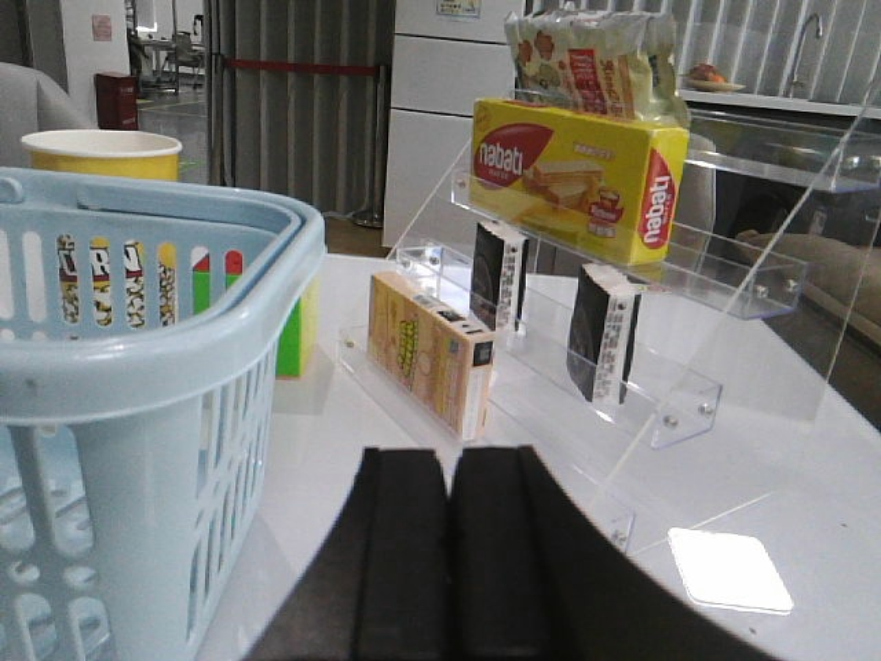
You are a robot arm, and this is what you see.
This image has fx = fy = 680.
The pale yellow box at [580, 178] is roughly 93 mm across.
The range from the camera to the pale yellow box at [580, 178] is 483 mm.
